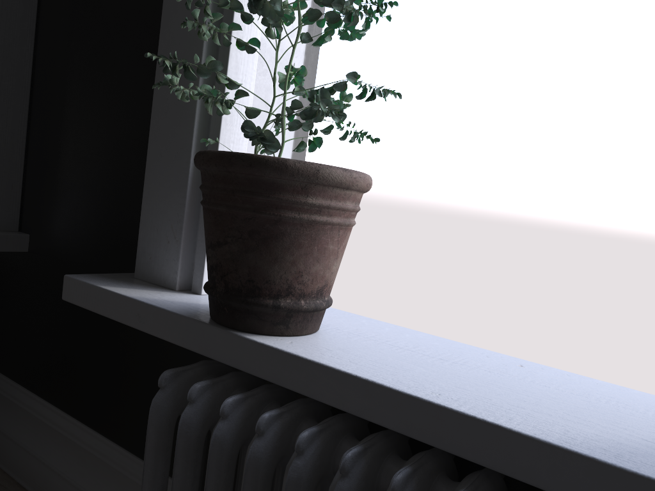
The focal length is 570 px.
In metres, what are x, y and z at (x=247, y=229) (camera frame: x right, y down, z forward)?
(-0.15, -0.05, 1.06)

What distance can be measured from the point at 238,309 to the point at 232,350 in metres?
0.08

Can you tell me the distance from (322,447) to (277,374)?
0.54ft

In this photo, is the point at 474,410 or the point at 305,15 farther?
the point at 305,15

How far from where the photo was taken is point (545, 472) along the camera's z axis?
29.8 inches

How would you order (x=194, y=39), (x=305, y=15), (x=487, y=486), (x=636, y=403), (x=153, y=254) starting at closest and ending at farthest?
1. (x=487, y=486)
2. (x=636, y=403)
3. (x=305, y=15)
4. (x=194, y=39)
5. (x=153, y=254)

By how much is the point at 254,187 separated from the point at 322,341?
0.33 m

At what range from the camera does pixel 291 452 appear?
1002 millimetres

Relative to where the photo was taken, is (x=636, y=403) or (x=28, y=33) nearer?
(x=636, y=403)

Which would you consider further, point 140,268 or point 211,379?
point 140,268

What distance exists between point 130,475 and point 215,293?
3.11ft

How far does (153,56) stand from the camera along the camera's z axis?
3.36 feet

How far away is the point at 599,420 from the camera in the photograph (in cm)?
87

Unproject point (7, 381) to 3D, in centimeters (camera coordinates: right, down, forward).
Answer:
(-126, 49, 224)

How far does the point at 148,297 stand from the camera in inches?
51.9

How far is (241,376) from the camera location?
3.77 feet

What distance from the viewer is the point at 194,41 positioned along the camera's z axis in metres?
1.40

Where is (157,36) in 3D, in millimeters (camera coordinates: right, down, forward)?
(-511, -662, 1706)

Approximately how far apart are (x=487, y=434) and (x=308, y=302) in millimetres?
447

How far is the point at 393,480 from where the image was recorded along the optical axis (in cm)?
81

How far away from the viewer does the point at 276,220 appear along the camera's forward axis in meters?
1.05

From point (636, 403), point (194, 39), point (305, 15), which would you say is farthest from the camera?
point (194, 39)

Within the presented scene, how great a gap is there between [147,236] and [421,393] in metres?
0.92
